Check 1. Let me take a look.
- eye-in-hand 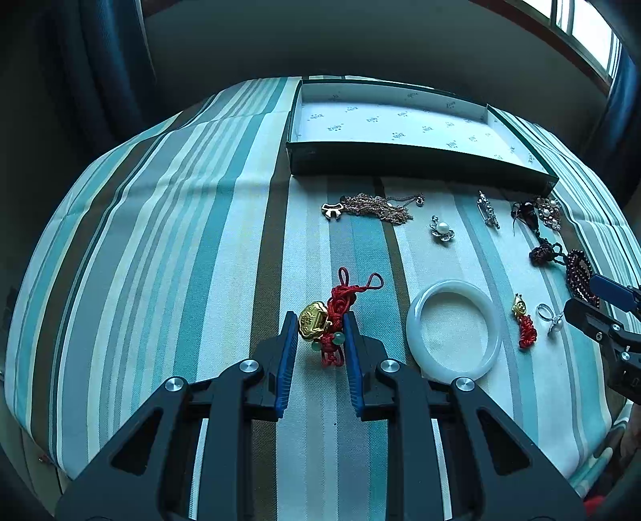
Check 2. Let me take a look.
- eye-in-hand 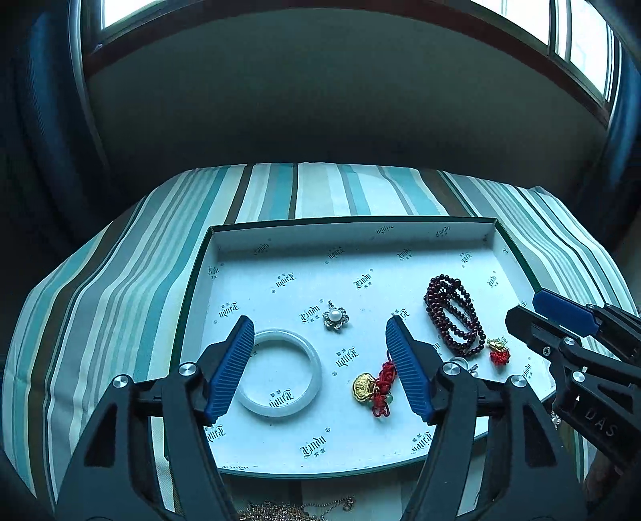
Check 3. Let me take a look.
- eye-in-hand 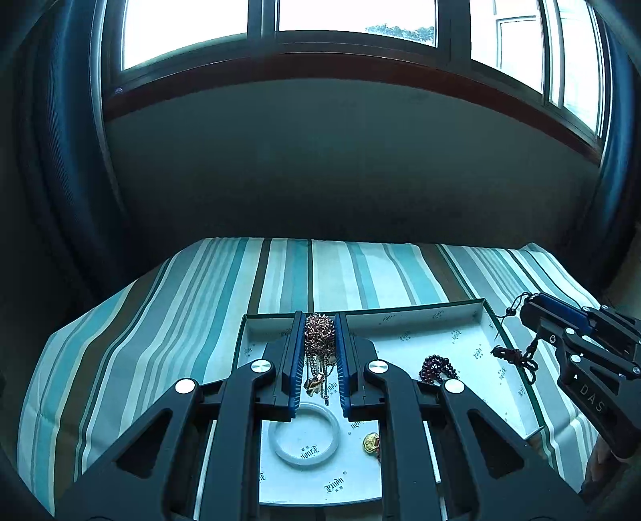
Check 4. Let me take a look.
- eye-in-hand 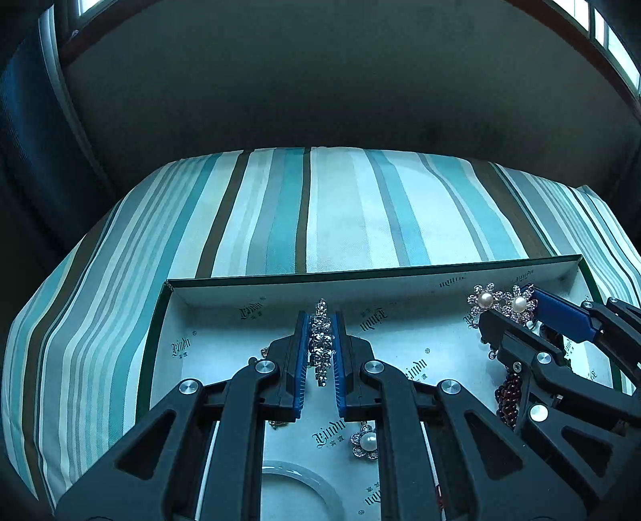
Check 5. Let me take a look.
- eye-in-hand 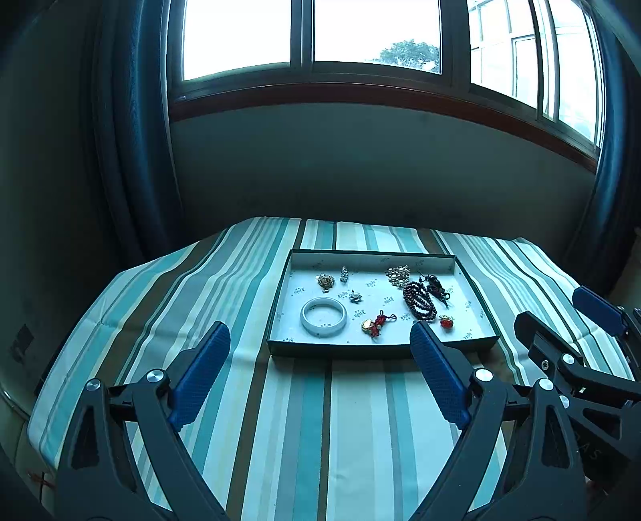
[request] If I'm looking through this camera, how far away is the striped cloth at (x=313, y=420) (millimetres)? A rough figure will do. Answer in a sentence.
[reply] The depth is 235 millimeters.
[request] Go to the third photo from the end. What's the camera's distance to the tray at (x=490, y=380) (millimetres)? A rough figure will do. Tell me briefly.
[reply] Looks like 230 millimeters.
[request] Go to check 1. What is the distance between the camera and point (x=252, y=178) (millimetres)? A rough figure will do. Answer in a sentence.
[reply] I'd estimate 215 millimeters.
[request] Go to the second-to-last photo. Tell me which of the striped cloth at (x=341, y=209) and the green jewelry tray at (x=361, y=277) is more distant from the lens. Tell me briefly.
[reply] Looks like the striped cloth.
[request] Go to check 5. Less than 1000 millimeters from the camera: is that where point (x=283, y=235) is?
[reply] Yes.
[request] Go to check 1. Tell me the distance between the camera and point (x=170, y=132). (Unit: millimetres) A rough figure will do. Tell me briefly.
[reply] Depth: 297 millimeters.
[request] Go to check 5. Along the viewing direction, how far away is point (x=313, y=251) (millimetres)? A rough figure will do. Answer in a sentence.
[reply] The camera is 460 millimeters from point (x=313, y=251).
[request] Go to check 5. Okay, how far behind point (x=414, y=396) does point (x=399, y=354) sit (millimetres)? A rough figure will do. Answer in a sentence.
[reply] Point (x=399, y=354) is farther by 41 millimeters.
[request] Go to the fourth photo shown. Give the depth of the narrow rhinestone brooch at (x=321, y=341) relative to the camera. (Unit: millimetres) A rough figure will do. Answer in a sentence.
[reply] It's roughly 115 millimeters from the lens.
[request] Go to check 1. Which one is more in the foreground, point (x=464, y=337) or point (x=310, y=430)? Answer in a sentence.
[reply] Point (x=310, y=430) is the nearer one.
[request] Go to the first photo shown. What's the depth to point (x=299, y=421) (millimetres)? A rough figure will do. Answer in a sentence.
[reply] Its depth is about 111 millimeters.
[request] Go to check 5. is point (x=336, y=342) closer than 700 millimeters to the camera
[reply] Yes.
